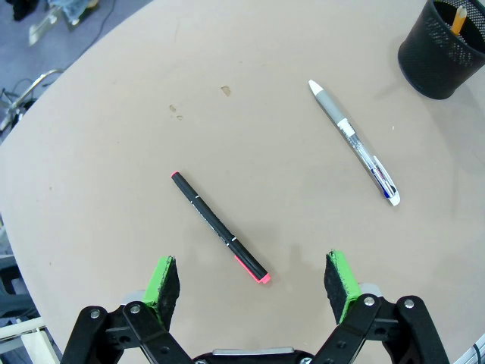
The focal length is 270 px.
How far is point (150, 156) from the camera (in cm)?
27.0
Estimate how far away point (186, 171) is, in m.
0.26
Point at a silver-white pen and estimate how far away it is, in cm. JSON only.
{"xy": [355, 144], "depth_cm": 23.4}
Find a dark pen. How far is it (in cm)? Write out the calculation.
Pixel: (217, 227)
Edge pixels: (171, 174), (267, 282)
Size in the image = sqrt((267 - 171)**2 + (282 - 174)**2) = 144 px
Physical size ~ 13.3 cm
Depth = focal length * physical size / size in the image = 270 * 13.3 / 144 = 24.9 cm
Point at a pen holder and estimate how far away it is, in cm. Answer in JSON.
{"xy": [440, 52], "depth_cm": 17.0}
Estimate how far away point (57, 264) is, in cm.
27.6
